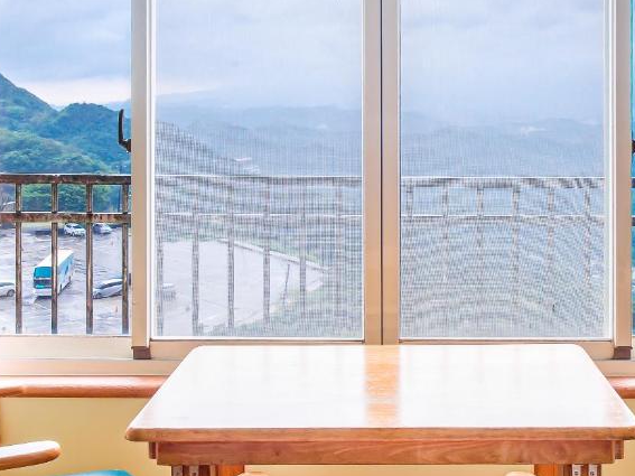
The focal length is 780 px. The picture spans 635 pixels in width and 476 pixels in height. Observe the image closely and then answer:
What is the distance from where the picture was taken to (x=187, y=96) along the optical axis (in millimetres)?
2338

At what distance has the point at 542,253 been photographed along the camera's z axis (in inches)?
91.3

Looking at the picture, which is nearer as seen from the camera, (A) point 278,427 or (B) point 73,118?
(A) point 278,427

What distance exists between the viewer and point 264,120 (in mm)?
2321

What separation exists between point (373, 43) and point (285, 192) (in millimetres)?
511

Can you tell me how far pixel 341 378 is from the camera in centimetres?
183

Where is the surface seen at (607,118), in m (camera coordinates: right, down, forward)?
(0.86, -0.36, 2.27)

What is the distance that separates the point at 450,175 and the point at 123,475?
4.00 ft

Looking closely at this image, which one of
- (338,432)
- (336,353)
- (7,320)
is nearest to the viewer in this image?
(338,432)

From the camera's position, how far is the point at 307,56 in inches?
91.0

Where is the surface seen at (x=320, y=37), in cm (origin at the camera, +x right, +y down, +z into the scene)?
(1, -60, 231)

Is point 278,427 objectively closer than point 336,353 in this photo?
Yes

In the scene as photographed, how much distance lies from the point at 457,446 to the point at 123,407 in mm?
1162

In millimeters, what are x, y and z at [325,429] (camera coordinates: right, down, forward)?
(16, 365, 1521)

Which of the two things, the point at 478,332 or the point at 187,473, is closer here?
the point at 187,473

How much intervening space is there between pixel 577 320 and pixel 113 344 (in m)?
1.42

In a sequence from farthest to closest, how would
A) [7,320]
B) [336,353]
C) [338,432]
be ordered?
[7,320]
[336,353]
[338,432]

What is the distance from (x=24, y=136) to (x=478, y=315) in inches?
58.5

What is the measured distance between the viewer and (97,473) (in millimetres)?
2103

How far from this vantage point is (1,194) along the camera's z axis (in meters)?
2.46

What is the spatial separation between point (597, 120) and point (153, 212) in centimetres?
135

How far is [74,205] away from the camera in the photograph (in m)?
2.46

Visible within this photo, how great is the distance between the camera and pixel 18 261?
8.17ft
